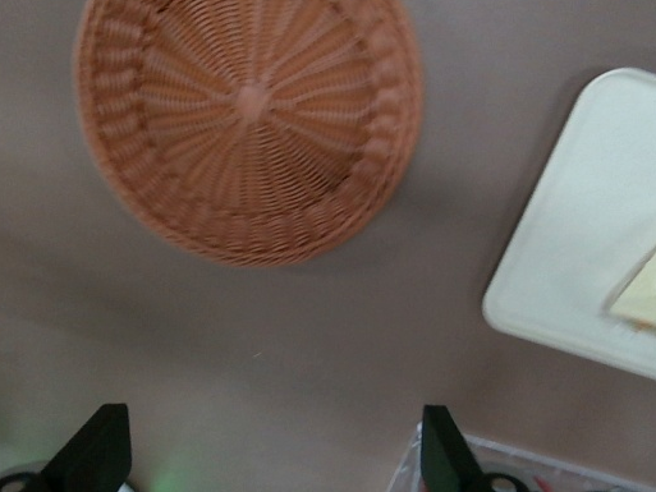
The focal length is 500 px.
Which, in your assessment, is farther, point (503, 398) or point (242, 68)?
point (503, 398)

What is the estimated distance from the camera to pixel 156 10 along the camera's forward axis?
0.434m

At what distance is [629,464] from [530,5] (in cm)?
51.0

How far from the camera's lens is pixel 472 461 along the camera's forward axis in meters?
0.115

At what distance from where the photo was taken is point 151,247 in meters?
0.530

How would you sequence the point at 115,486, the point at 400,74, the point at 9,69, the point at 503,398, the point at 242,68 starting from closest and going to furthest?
the point at 115,486 < the point at 400,74 < the point at 242,68 < the point at 9,69 < the point at 503,398

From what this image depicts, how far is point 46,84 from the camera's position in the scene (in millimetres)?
479

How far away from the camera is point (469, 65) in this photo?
439 millimetres

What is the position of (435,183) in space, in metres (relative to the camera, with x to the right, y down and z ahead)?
(0.102, -0.060, 0.478)

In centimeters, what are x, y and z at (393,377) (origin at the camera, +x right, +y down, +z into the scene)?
(7.3, 14.9, 56.1)

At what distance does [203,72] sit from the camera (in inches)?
17.73

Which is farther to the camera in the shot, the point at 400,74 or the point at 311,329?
the point at 311,329

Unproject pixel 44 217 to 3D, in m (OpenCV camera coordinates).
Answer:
(-0.309, -0.031, 0.530)

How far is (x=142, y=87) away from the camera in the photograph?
0.459 metres

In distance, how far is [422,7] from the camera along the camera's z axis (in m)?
0.426

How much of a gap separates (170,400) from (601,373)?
49.5cm

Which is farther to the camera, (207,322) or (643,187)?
(207,322)

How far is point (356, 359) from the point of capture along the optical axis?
0.557m

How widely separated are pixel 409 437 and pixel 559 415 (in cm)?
17.0

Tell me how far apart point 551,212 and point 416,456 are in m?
0.326

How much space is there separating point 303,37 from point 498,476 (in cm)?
40.5

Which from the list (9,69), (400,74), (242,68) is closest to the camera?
(400,74)

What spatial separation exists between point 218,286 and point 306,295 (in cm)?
9.8
